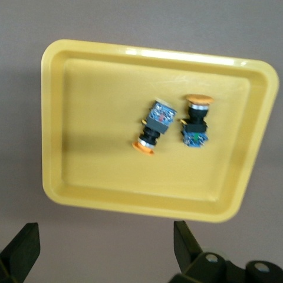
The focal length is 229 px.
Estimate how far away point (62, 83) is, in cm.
35.0
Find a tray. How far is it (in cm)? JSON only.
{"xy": [85, 194], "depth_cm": 39.8}
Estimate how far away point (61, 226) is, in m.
0.44
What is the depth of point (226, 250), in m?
0.43
